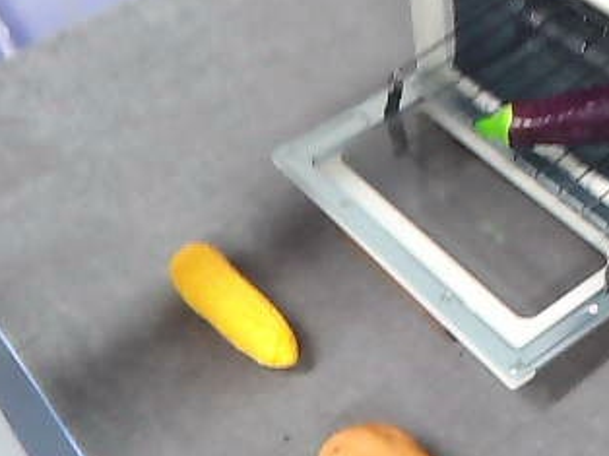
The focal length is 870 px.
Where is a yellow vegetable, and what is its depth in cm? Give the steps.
Position in the image: (224, 297)
Opposite edges: (216, 327), (256, 287)
Span in pixels = √((256 - 216)² + (327 - 287)²) = 57 px
Actual span ≈ 4.1 cm
Distance = focal length × actual span / span in pixels = 870 × 4.1 / 57 = 62.6 cm
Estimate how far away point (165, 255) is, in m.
0.703
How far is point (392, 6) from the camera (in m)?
0.856
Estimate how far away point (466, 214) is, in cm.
70.9
